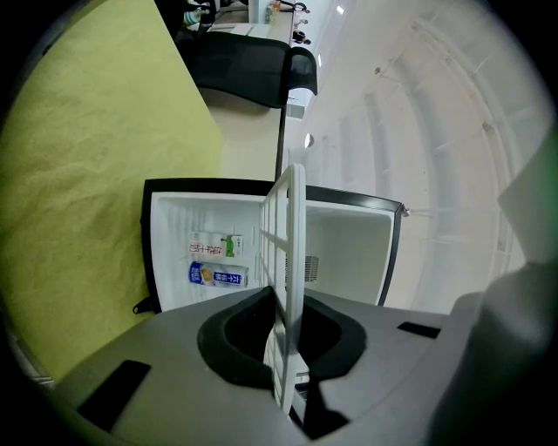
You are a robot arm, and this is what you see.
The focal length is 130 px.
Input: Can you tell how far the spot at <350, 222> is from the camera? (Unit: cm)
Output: Approx. 32.3 cm.
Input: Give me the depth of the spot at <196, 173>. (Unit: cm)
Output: Approx. 34.8 cm.
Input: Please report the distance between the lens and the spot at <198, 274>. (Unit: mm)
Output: Approx. 249 mm.
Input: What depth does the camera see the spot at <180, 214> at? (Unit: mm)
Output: Approx. 217 mm.
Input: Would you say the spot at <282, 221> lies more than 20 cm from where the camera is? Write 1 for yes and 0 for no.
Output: 0
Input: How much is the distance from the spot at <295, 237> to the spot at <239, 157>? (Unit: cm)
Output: Approx. 56.2 cm.
